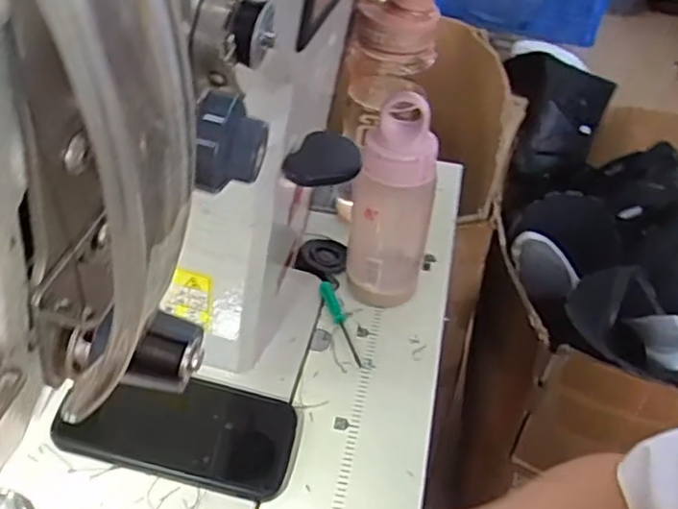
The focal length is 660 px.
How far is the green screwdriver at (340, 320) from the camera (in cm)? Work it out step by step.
Edges: (322, 281), (362, 367)
Real span across the line of sight: about 8.7 cm
Apparent span = sqrt((362 - 322)^2 + (367 - 281)^2) = 95 px
Distance = focal length * real span / apparent span = 660 * 8.7 / 95 = 60.4 cm
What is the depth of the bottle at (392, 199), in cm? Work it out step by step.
Edges: (409, 90), (377, 306)
Real span across the line of sight: about 19.1 cm
Apparent span = sqrt((409 - 377)^2 + (306 - 90)^2) = 218 px
Distance = focal length * real span / apparent span = 660 * 19.1 / 218 = 57.8 cm
